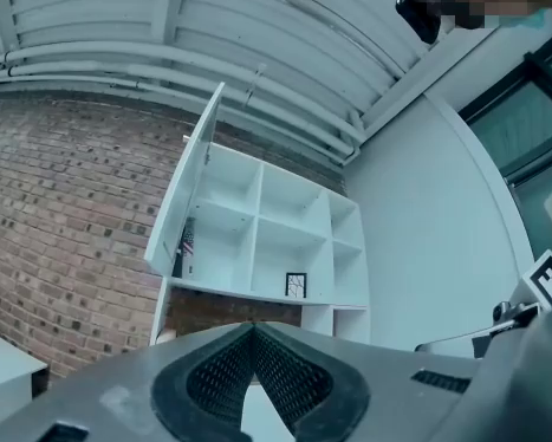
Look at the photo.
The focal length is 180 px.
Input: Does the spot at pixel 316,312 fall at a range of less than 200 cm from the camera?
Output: Yep
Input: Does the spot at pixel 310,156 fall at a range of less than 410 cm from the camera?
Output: Yep
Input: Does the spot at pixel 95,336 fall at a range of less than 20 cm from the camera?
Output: Nope
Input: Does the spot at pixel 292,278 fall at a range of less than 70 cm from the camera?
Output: Nope
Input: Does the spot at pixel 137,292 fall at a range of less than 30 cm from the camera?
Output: Nope
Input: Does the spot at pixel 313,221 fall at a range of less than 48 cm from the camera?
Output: Nope
